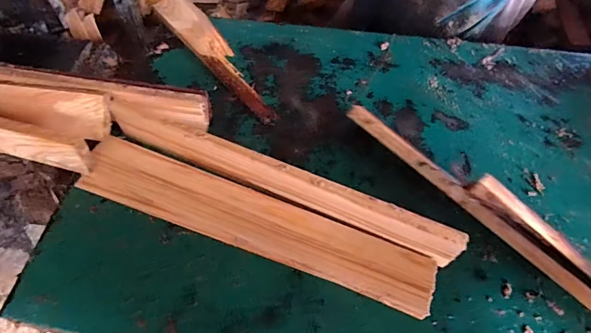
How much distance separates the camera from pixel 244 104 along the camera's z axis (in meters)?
0.676

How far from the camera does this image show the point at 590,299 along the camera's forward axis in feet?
1.575

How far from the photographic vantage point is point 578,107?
0.718 meters

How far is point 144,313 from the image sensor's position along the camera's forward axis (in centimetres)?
47.4

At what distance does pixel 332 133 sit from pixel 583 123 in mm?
424

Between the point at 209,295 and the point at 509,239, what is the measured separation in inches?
15.35

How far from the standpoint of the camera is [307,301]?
1.623 ft

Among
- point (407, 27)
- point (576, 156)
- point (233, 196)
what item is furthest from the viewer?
point (407, 27)

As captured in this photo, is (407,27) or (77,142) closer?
(77,142)

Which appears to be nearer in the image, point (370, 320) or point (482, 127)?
point (370, 320)

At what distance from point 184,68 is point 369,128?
0.377 meters

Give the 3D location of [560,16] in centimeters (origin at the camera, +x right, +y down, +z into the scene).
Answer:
(92.4, -52.6, 145.2)

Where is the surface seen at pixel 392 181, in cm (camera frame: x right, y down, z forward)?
(14.7, 2.3, 61.3)

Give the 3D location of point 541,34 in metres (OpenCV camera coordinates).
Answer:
(0.889, -0.482, 1.497)

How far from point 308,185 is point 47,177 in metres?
0.424

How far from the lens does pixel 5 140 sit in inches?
20.87

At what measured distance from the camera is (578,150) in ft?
2.201

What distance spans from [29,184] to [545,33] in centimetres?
168.3

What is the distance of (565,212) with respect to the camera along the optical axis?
1.984 ft

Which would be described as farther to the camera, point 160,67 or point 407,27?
point 407,27

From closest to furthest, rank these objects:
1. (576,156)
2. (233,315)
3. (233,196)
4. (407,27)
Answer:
(233,315)
(233,196)
(576,156)
(407,27)

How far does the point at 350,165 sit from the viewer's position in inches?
24.72

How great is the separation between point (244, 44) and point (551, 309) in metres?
0.652
